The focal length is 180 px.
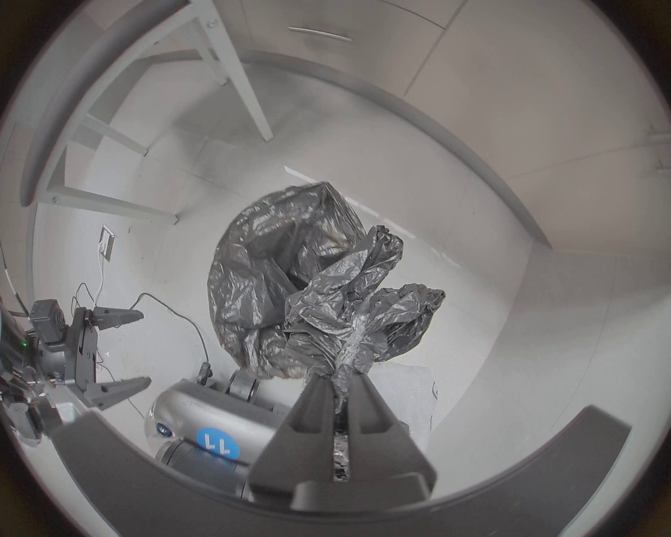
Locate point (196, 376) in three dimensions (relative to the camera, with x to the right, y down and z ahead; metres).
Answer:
(-0.483, 0.375, 0.470)

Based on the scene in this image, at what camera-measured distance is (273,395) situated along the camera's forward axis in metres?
0.499

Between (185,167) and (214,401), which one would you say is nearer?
(214,401)

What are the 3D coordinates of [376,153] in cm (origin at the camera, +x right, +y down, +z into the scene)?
(11.7, -32.9, 45.9)

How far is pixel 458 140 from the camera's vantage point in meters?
0.414

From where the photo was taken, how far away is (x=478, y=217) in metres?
0.508

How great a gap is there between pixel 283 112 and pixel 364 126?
0.799 ft

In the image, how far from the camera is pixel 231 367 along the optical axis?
1.578 ft

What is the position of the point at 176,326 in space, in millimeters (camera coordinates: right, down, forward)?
(-517, 188, 450)

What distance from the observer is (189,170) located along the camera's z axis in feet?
1.353

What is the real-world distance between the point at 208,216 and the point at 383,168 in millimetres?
514

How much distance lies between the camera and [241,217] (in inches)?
8.50

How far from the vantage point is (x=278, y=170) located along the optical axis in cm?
44.1

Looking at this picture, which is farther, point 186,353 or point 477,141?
point 186,353

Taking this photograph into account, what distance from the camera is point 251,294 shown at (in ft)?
0.708

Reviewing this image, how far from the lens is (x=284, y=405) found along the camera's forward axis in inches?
19.84

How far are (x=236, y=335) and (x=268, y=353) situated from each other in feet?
0.167

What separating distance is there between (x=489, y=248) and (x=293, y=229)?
676 millimetres

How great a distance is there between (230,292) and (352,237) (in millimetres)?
172

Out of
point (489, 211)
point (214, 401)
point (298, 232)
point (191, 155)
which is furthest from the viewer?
point (489, 211)

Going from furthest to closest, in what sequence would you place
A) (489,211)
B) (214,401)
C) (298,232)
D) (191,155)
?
(489,211) > (191,155) > (214,401) > (298,232)

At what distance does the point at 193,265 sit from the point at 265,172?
0.337 metres

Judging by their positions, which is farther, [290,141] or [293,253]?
[290,141]
